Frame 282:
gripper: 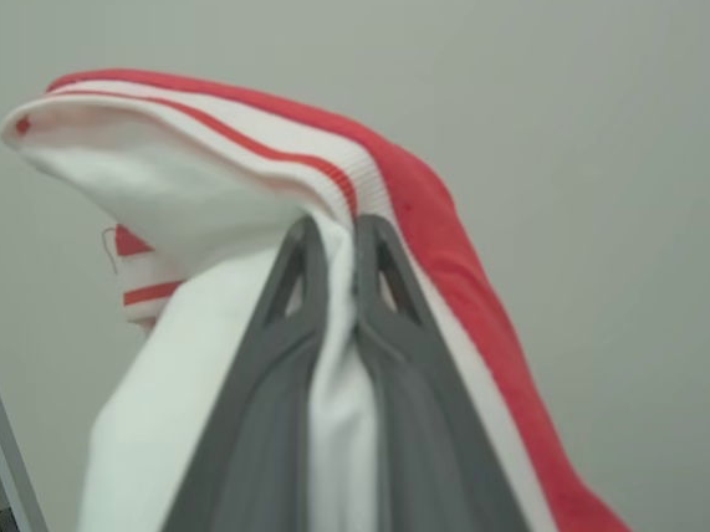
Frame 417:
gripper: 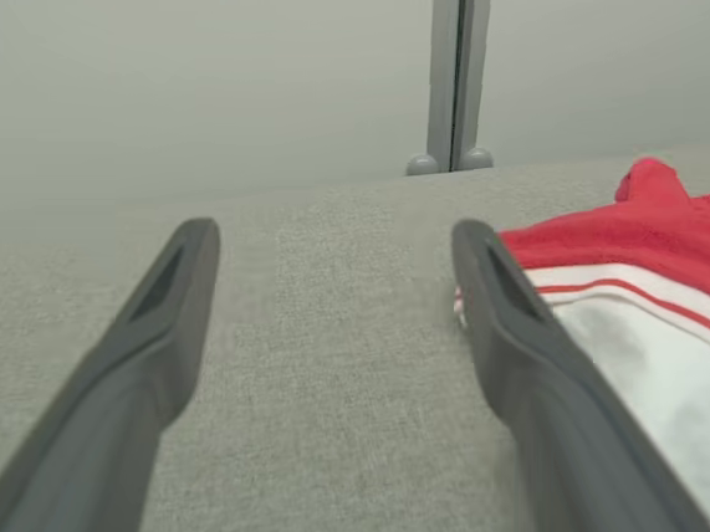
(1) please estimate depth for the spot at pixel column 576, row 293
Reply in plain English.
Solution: 22.5 centimeters.
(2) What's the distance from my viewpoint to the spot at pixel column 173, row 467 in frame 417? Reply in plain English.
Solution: That's 23.0 centimeters.
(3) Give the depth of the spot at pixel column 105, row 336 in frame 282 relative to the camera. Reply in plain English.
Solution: It's about 64.1 centimeters away.
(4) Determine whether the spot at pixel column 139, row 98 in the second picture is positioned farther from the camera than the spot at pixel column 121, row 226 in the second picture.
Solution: yes
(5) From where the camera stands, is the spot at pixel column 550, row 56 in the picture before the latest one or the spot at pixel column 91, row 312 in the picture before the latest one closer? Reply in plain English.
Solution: That would be the spot at pixel column 550, row 56 in the picture before the latest one.
